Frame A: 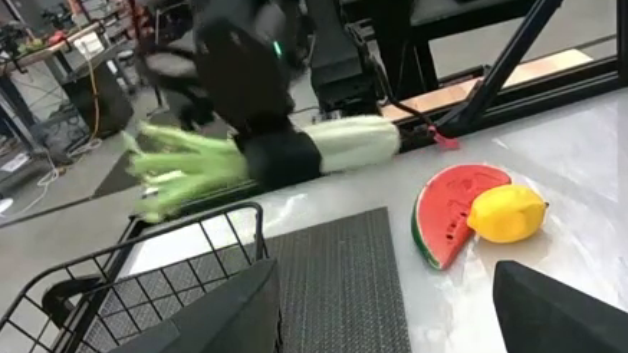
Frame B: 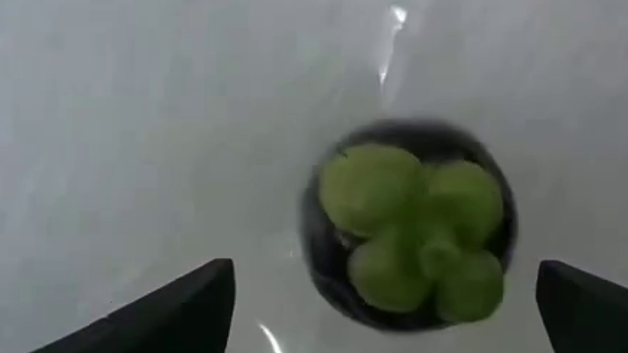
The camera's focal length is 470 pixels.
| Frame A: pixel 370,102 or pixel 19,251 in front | pixel 370,102 |
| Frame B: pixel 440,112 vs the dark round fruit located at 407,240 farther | pixel 440,112 |
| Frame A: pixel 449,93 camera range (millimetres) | 732 |
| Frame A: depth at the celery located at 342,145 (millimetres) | 421 |
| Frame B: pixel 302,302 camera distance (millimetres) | 206 |
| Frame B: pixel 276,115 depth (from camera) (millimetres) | 190 |
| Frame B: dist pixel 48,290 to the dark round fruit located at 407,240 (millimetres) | 165 |
